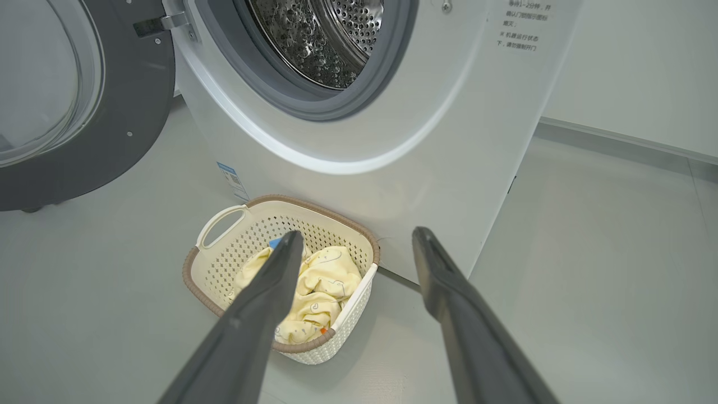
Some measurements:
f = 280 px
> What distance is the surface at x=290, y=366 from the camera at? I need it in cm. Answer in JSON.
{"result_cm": 43.2}
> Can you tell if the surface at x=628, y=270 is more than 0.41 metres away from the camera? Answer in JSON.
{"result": true}
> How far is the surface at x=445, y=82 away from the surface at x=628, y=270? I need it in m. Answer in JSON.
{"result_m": 0.563}
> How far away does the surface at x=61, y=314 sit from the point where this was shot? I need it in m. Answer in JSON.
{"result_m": 0.520}
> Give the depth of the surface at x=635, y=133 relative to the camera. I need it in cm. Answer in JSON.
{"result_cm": 68.9}
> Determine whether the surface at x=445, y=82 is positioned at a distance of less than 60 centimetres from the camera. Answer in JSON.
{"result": true}
